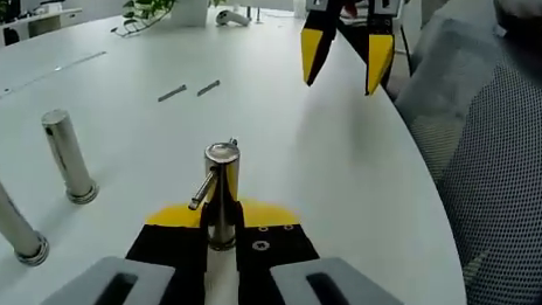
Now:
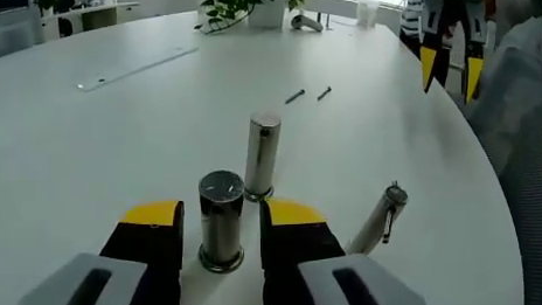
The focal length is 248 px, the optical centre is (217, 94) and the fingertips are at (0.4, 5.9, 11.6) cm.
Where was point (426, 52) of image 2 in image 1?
[309, 33]
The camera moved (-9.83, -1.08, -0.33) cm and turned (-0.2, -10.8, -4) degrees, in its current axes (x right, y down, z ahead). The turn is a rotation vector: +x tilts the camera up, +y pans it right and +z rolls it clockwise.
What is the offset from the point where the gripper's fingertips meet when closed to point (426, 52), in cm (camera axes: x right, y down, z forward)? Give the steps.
Match in image 1: (309, 33)
Lens distortion: too large to triangulate
Estimated depth ≈ 20.0 cm
Right of the camera ≈ 23.5 cm
Down from the camera ≈ -4.7 cm
From the fingertips = (right, down, depth) − fingertips = (23.5, -4.7, 20.0) − (0.4, 5.9, 11.6) = (23.1, -10.6, 8.4) cm
Between the fingers? no
